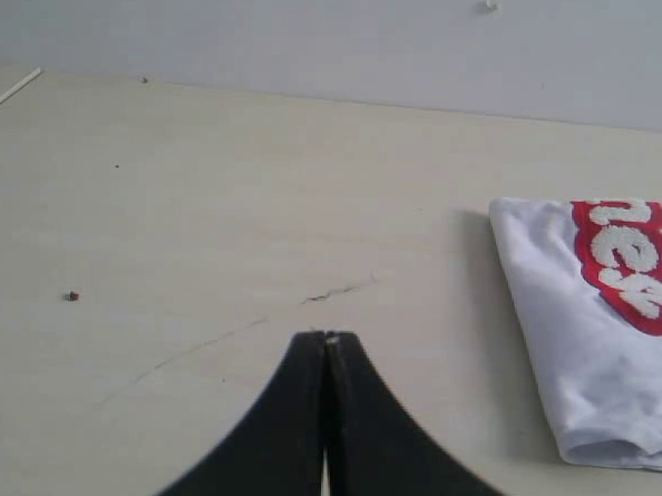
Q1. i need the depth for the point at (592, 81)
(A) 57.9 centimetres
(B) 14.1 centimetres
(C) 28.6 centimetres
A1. A

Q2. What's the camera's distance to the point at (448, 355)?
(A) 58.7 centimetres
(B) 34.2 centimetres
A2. B

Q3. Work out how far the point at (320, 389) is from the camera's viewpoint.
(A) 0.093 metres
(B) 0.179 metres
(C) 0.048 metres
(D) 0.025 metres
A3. A

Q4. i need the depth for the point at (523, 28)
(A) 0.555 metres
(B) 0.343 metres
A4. A

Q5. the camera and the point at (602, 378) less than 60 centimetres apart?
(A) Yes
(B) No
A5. A

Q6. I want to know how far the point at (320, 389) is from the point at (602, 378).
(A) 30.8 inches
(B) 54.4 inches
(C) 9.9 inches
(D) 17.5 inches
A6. C

